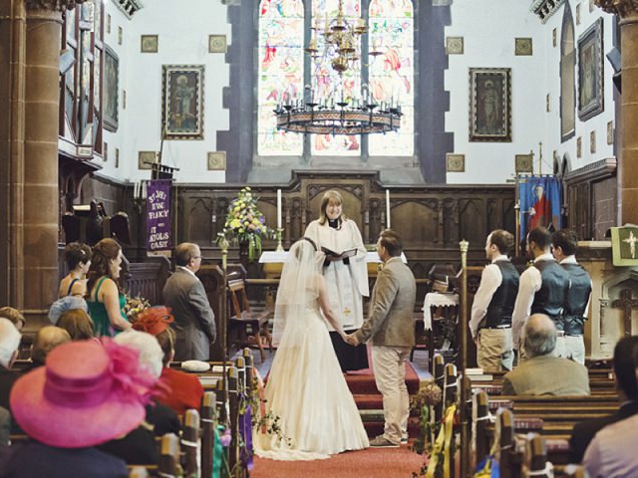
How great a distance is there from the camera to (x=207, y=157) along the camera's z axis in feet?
56.2

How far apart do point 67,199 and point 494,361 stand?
649 centimetres

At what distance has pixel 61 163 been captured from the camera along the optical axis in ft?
35.5

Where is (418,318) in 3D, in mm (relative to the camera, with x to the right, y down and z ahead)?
(1088, 869, 10567)

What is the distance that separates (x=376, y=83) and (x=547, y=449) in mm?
14851

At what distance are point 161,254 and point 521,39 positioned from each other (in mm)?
7489

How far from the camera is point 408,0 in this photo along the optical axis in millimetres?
17828

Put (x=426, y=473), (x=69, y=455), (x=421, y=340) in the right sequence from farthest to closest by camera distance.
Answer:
1. (x=421, y=340)
2. (x=426, y=473)
3. (x=69, y=455)

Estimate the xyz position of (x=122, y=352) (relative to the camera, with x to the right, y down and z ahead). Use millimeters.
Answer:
(-569, 327, 2793)

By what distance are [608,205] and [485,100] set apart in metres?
4.92

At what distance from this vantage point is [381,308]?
6.84m

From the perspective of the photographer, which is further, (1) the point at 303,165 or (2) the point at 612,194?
(1) the point at 303,165

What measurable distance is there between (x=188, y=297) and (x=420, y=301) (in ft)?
32.6

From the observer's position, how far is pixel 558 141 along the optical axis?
16.2 meters

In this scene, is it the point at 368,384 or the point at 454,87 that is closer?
the point at 368,384

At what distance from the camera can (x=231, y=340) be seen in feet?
33.4

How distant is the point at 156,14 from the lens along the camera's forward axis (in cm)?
1723

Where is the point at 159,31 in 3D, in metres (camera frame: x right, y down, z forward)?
(-2.85, -3.71, 17.23)

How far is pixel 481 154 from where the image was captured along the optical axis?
56.3 ft

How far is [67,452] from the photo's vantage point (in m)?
2.80

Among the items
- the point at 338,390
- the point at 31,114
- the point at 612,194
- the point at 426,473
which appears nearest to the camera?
the point at 426,473

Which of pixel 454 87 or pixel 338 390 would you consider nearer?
pixel 338 390

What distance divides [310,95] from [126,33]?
3.39 m
